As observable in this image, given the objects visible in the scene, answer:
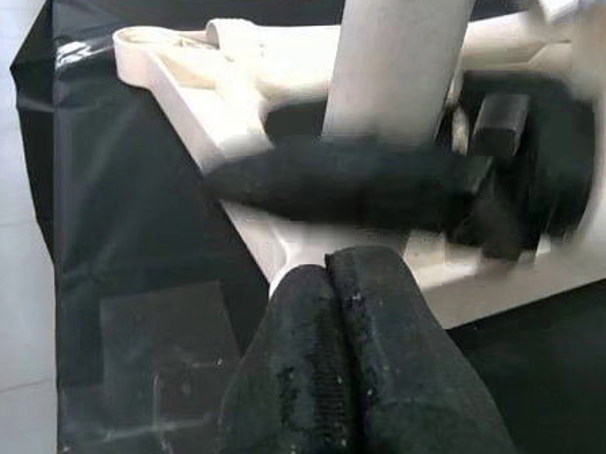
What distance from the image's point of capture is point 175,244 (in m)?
0.28

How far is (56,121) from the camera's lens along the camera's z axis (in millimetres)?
375

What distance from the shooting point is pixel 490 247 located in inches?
5.84

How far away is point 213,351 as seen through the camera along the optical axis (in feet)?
0.76

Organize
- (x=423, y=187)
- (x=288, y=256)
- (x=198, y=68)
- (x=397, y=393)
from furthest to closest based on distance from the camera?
1. (x=198, y=68)
2. (x=288, y=256)
3. (x=423, y=187)
4. (x=397, y=393)

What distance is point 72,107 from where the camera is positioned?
0.39 metres

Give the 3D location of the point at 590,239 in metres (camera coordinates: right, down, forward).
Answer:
(0.077, 0.003, 0.148)

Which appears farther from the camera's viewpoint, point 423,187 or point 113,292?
point 113,292

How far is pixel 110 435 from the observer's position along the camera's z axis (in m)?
0.20

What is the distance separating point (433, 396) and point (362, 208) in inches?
2.80

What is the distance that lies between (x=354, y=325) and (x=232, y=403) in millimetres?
18

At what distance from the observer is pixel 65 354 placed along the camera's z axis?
0.22 metres

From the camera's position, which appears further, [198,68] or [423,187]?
[198,68]

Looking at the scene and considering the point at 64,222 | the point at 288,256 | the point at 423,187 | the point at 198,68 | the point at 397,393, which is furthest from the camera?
the point at 198,68

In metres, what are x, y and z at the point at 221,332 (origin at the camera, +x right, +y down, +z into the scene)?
(-0.035, 0.046, 0.241)

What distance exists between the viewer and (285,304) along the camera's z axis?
7.7 centimetres

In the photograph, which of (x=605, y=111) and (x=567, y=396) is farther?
(x=567, y=396)

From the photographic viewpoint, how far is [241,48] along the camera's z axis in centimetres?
40.4

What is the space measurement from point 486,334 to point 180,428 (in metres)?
0.14

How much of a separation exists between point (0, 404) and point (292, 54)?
0.83 metres

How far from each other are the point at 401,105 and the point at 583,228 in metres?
0.06

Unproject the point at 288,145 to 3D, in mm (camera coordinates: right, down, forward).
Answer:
(-3, -20, 133)

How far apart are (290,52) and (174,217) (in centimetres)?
17.7
